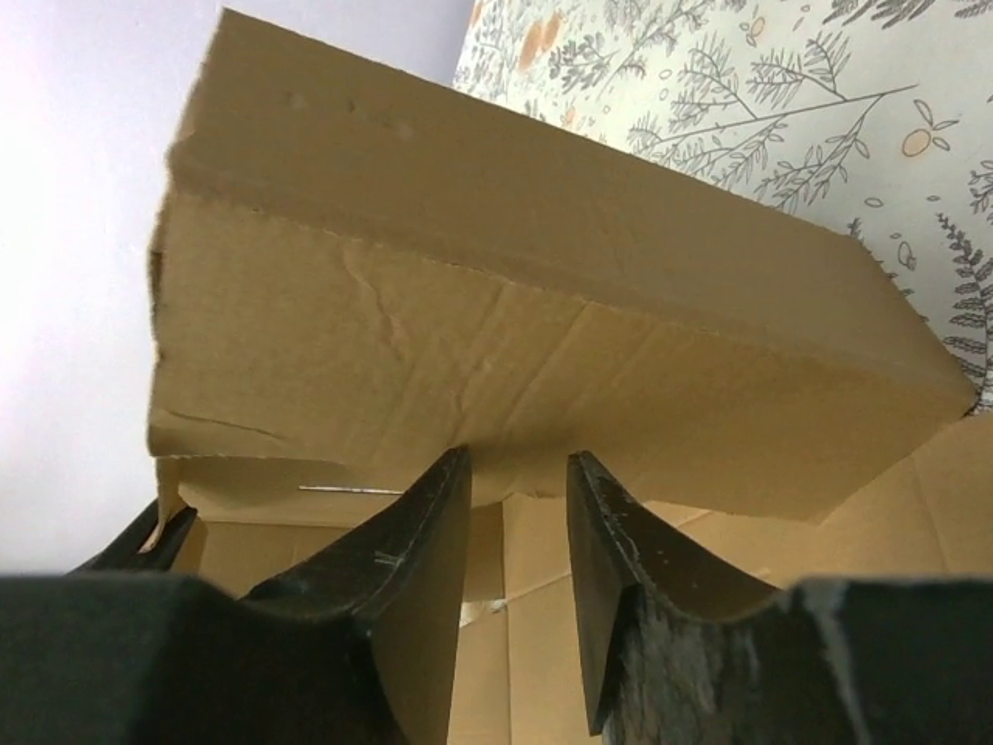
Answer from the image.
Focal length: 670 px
Find the left/right offset of the cardboard located at column 435, row 291 relative to the tips of the gripper. Report lengths in cm. -> 1.4 left
